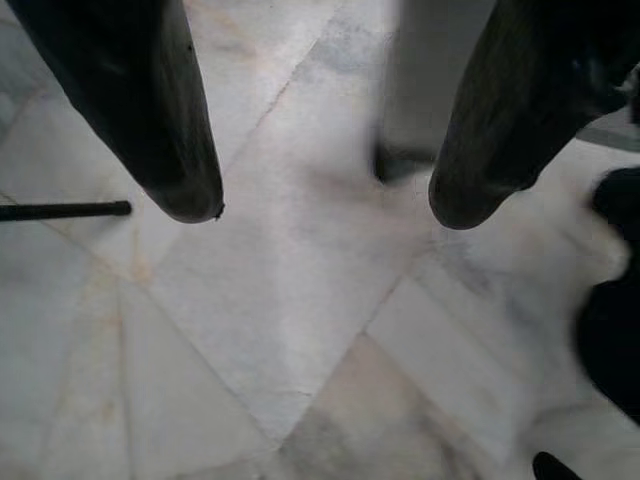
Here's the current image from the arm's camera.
Is pixel 357,355 in excess of 100 centimetres from the lens?
No
What's the range from the camera to pixel 180,333 (centimetres)?
Roughly 58.2 centimetres
Let me know the depth of pixel 205,395. Measure in centimetres.
Roughly 59.1 centimetres
